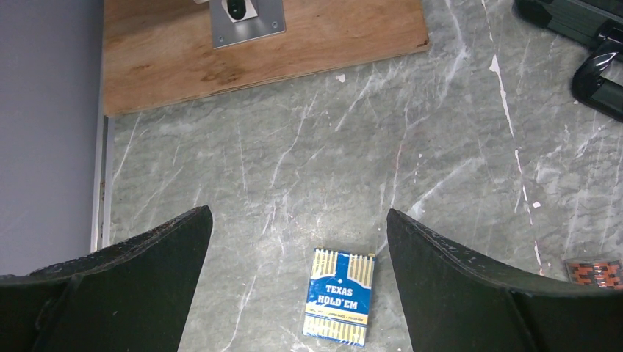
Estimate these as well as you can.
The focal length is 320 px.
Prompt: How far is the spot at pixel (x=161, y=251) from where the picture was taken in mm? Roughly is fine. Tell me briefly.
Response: Around 100 millimeters.

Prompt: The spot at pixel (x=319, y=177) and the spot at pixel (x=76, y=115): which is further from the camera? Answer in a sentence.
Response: I think the spot at pixel (x=76, y=115).

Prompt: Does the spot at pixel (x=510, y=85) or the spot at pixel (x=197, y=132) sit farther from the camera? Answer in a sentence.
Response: It's the spot at pixel (x=197, y=132).

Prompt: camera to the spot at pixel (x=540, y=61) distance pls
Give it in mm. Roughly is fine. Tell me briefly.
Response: Approximately 355 millimeters.

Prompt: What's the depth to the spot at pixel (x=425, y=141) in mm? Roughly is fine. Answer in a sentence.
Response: It's about 362 millimeters away.

